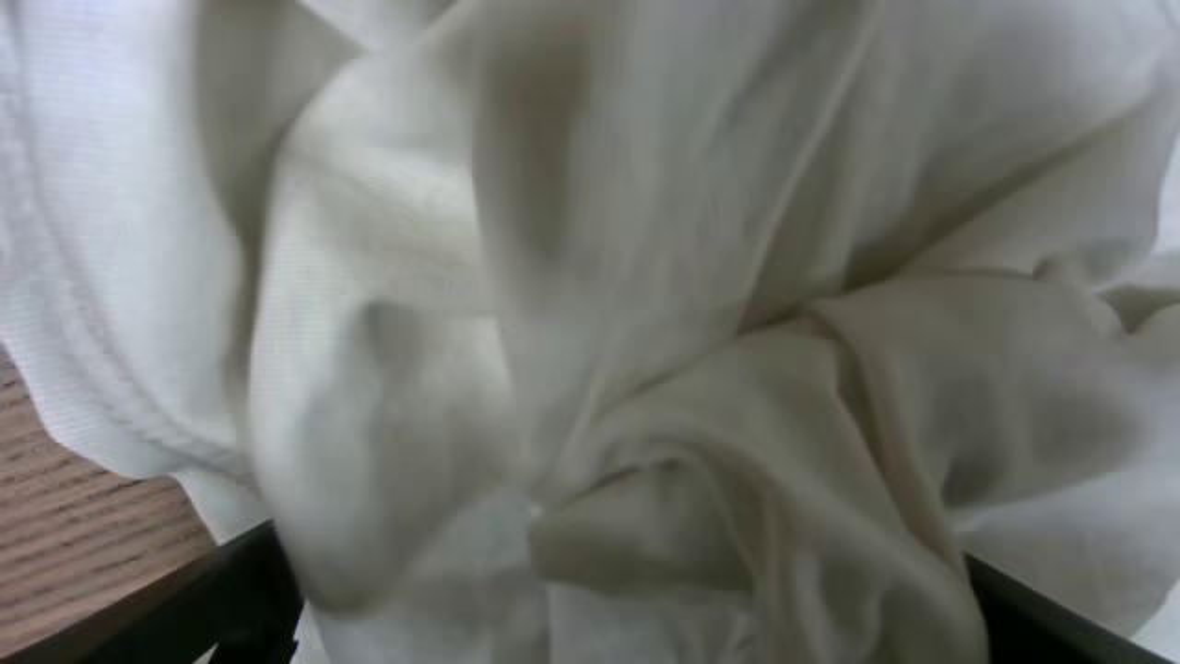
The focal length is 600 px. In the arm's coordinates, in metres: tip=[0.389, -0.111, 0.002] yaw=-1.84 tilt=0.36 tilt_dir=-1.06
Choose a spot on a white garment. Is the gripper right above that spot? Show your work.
White garment: at (633, 417)
Spot straight below the gripper: (585, 545)
Error right in the picture ~ 0.005 m
Error up in the picture ~ 0.023 m
Picture right, in the arm's axes = (cos(yaw), sin(yaw)) = (cos(-1.84), sin(-1.84)) = (-0.266, -0.964)
Picture up, in the arm's axes = (-sin(yaw), cos(yaw)) = (0.964, -0.266)
Move = error right * picture right + error up * picture up = 0.005 * (-0.266, -0.964) + 0.023 * (0.964, -0.266) = (0.021, -0.011) m
Goal = tip + move = (0.389, -0.111) + (0.021, -0.011) = (0.410, -0.122) m
Length of the move = sqrt(0.021**2 + (-0.011)**2) = 0.024 m
Lined up (within 0.02 m)? 0.024 >= 0.02, so no
